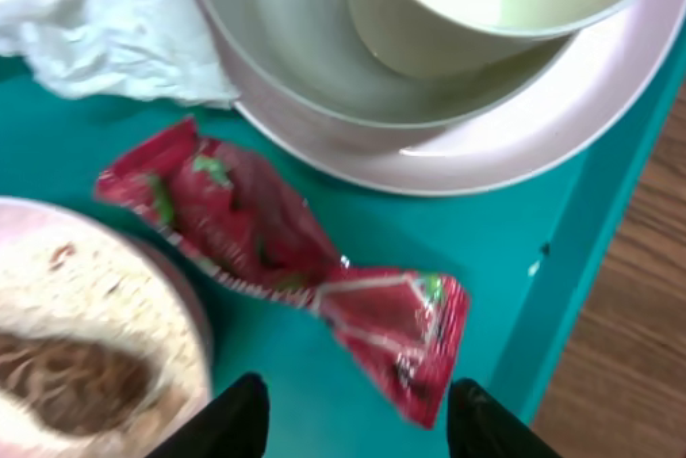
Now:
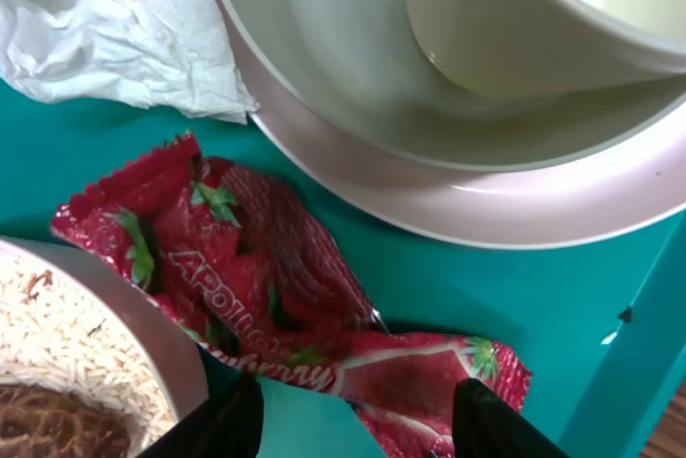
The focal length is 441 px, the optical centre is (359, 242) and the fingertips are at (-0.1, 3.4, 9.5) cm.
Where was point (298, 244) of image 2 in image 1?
[278, 205]
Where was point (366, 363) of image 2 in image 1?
[337, 287]
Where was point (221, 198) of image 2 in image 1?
[216, 166]
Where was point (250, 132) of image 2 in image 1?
[233, 117]
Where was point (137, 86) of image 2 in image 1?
[143, 83]
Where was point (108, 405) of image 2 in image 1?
[129, 350]
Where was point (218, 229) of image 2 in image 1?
[216, 189]
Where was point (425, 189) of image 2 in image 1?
[376, 154]
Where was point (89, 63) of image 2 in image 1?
[106, 66]
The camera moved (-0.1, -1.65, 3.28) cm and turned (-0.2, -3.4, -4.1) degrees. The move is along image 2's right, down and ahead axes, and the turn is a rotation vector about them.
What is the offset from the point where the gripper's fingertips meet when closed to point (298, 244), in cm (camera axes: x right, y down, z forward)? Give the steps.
In image 1: (278, 205)
Lens distortion: small
Corrected for the turn = (278, 205) rotated by (0.2, 3.4, 4.1) degrees = (308, 199)
Shift in y = 199 - 244 = -45 px
Pixels from centre = 199 - 242 = -43 px
Depth = (focal length · move down - pixels from centre · move ahead) / shift = (441 · (-1.65) - (-43) · 3.28) / (-45) = (-727.65 - (-141.04)) / (-45) = -586.61 / (-45) = 13.0 cm
Right of the camera = (x - centre x) · depth / focal length = (298 - 359) · 13.0 / 441 = -1.8 cm
Down from the camera = (y - centre y) · depth / focal length = (244 - 242) · 13.0 / 441 = 0.1 cm
Offset = (right, down, depth) - fingertips = (-1.8, 0.1, 13.0) - (-0.1, 3.4, 9.5) = (-1.7, -3.3, 3.5) cm
Would closing now pinch that exact spot? no
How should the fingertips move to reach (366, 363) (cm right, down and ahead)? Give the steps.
In image 1: (337, 287)
Lens distortion: small
Corrected for the turn = (337, 287) rotated by (0.2, 3.4, 4.1) degrees = (360, 285)
Shift in y = 285 - 363 = -78 px
Pixels from centre = 285 - 242 = 43 px
Depth = (focal length · move down - pixels from centre · move ahead) / shift = (441 · (-1.65) - 43 · 3.28) / (-78) = (-727.65 - 141.04) / (-78) = -868.69 / (-78) = 11.1 cm
Right of the camera = (x - centre x) · depth / focal length = (366 - 359) · 11.1 / 441 = 0.2 cm
Down from the camera = (y - centre y) · depth / focal length = (363 - 242) · 11.1 / 441 = 3.0 cm
Offset = (right, down, depth) - fingertips = (0.2, 3.0, 11.1) - (-0.1, 3.4, 9.5) = (0.3, -0.4, 1.6) cm
Would closing now pinch that exact spot? no
